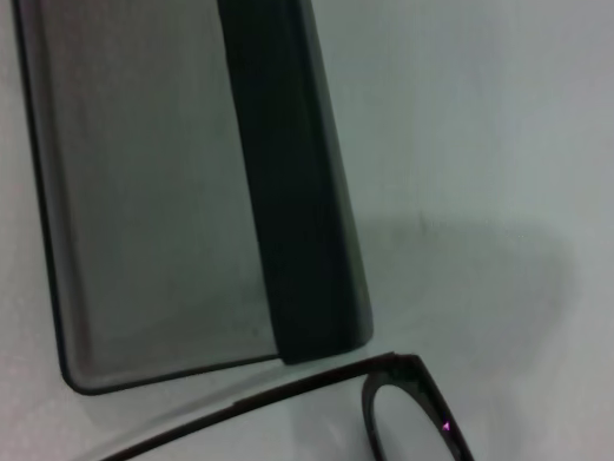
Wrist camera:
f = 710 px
Operator: At what distance from the camera does point (331,399) appear?
(A) 35.5 centimeters
(B) 15.2 centimeters
(C) 23.3 centimeters
Robot: C
Operator: At what distance from the camera does point (427,256) appear?
(A) 25.1 centimeters
(B) 54.5 centimeters
(C) 11.6 centimeters
(D) 5.4 centimeters
Robot: A
Operator: At what distance from the camera does point (600,30) appear?
(A) 29.6 centimeters
(B) 54.3 centimeters
Robot: A
Operator: At what distance from the camera does point (99,188) appear?
(A) 36.2 centimeters
(B) 21.8 centimeters
Robot: B
